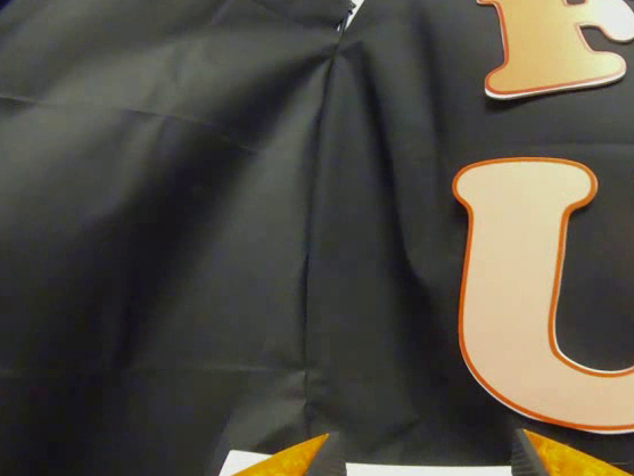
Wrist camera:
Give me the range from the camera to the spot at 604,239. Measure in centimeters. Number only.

26.6

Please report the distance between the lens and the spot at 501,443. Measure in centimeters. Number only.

32.3

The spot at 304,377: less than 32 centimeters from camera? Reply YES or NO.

NO

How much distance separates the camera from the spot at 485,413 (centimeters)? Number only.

35.1

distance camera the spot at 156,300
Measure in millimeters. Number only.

482

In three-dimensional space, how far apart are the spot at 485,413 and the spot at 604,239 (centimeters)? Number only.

27.1

